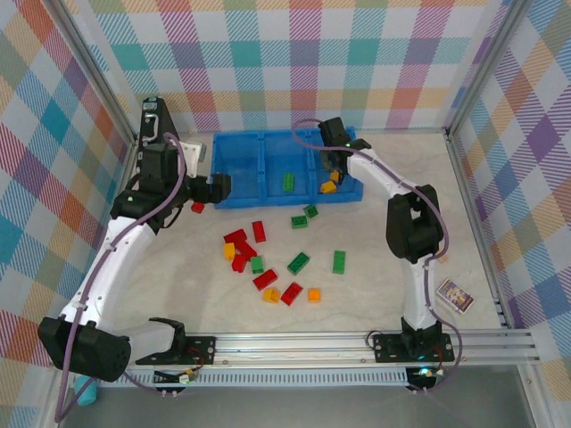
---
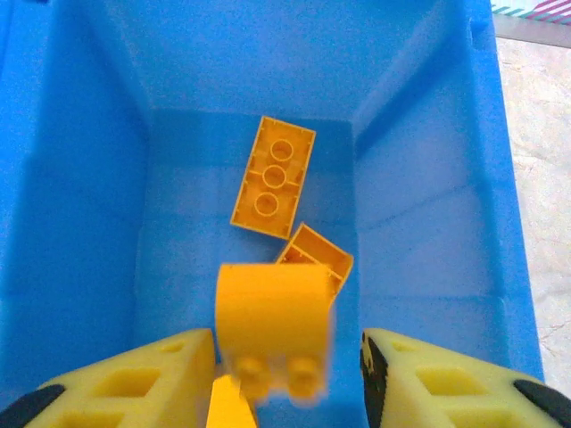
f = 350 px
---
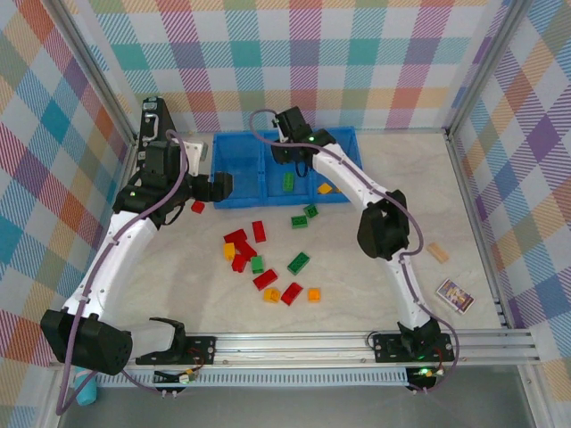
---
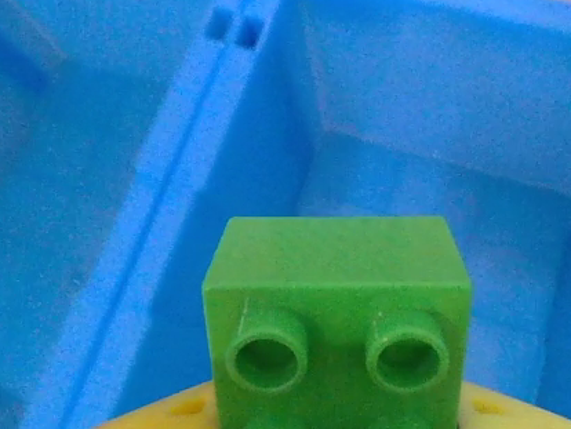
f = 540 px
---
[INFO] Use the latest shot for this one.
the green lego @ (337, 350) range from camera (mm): 65
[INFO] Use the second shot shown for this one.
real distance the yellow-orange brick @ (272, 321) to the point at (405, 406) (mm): 34
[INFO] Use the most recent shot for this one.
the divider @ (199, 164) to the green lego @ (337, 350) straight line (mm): 102
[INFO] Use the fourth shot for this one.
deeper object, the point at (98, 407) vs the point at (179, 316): point at (179, 316)
